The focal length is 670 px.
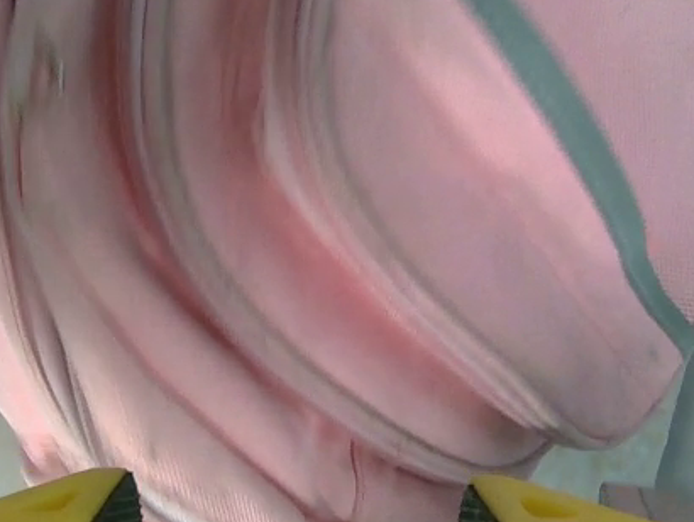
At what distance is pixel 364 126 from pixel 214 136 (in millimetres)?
32

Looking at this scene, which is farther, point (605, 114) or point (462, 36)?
point (605, 114)

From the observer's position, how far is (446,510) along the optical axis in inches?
7.75

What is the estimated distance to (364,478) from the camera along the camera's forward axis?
17.8 cm

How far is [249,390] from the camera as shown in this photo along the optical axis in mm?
156

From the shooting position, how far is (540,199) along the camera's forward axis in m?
0.180

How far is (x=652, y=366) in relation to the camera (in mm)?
236

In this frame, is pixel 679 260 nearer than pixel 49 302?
No

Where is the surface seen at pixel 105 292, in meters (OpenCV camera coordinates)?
(-0.052, 0.007, 0.140)

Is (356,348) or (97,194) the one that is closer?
(97,194)

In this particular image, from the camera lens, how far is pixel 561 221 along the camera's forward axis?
18.7 centimetres

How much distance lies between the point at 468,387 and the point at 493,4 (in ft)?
0.325

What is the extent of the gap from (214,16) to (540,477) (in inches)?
17.73

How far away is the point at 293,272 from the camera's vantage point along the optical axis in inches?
6.01

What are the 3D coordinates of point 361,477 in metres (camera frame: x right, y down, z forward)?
(0.004, 0.057, 0.178)

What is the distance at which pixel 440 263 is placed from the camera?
0.167m

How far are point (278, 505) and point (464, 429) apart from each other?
0.189 ft

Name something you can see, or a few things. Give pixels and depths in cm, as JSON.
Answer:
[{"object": "grey trim strip", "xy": [525, 72], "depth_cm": 16.3}]
